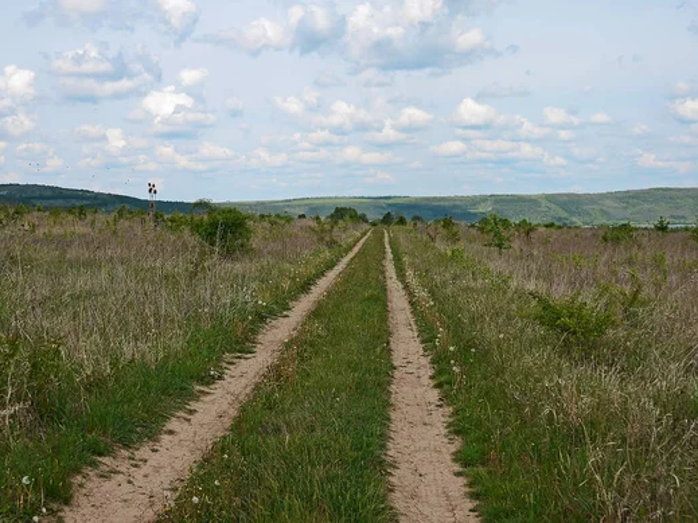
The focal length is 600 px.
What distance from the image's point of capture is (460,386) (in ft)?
28.1

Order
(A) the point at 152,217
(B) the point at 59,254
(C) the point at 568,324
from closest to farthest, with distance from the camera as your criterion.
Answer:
(C) the point at 568,324 → (B) the point at 59,254 → (A) the point at 152,217

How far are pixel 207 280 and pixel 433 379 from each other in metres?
6.71

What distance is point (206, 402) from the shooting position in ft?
26.7

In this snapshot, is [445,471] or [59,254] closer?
[445,471]

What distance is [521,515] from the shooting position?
5.01 metres

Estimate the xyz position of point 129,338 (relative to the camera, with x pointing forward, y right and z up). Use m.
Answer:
(9.50, -3.46, -1.21)

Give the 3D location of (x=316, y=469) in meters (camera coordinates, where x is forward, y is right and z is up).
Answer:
(5.56, -0.30, -1.92)

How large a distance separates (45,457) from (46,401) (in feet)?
4.05

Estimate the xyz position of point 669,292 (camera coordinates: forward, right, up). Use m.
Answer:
(13.73, 7.28, -0.70)

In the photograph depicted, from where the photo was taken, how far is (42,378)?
6875 millimetres

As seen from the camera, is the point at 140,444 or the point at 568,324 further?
the point at 568,324

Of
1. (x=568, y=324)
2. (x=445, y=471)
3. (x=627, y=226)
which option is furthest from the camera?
(x=627, y=226)

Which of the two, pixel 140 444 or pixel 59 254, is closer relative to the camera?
pixel 140 444

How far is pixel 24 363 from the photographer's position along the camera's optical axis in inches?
276

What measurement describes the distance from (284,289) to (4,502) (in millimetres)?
11930

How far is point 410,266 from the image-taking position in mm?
24774

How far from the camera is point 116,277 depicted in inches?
531

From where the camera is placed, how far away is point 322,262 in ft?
81.7

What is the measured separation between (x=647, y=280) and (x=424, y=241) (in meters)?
30.4

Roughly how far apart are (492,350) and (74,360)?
6.16 m

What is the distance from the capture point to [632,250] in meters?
29.4

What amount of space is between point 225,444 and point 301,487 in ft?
4.75
